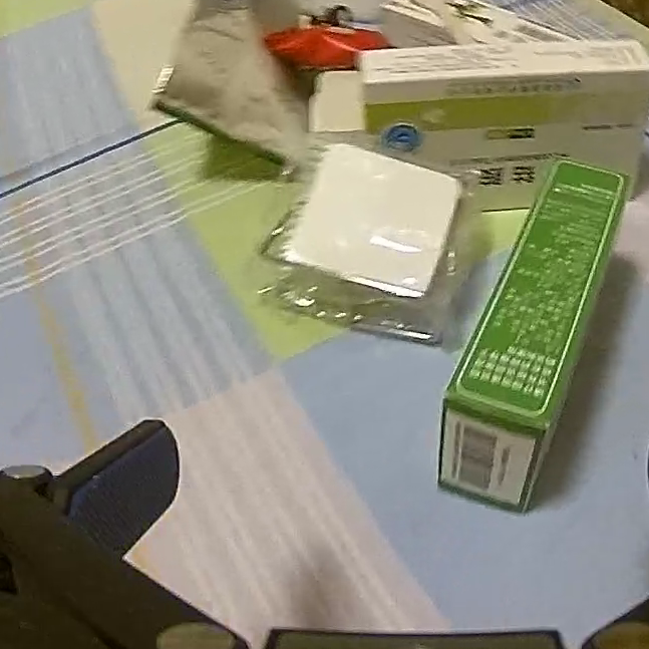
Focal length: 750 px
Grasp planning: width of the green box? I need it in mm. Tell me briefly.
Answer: Maybe 30 millimeters.
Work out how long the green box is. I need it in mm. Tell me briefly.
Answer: It's 119 millimeters long.
